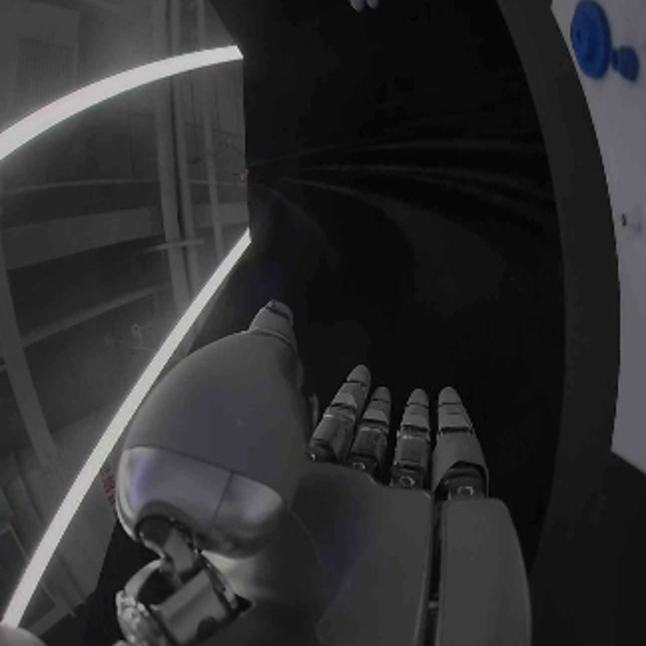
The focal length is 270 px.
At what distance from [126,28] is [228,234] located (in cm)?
184.6

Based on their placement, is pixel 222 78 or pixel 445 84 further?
pixel 222 78

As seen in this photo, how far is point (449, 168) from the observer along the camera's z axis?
88.4 centimetres

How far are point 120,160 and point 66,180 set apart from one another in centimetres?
46.7

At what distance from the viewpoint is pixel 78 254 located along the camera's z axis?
143.1 cm

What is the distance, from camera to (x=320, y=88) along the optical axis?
3.494ft

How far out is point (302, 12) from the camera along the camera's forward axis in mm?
937

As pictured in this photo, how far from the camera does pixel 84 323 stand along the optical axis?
1554 millimetres

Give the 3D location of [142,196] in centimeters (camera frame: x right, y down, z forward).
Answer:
(-147.9, -83.3, 182.1)

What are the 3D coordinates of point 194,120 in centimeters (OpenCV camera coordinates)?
(-116.9, -150.9, 205.2)

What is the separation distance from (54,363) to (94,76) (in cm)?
176.4

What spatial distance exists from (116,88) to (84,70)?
864 millimetres

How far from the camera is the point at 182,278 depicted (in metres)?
1.937

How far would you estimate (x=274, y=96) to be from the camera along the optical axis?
1161 millimetres

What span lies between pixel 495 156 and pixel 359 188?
536mm

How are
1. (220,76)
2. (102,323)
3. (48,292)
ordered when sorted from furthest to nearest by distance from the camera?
1. (220,76)
2. (102,323)
3. (48,292)

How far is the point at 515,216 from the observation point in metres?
0.763

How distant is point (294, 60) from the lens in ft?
3.497

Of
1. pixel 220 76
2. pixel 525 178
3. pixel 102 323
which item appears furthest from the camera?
pixel 220 76

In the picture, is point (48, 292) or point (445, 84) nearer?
point (445, 84)

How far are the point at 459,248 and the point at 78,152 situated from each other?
2.401m

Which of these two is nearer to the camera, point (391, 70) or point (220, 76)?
point (391, 70)

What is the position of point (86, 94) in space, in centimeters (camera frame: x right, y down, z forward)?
(-110.9, -87.1, 78.6)
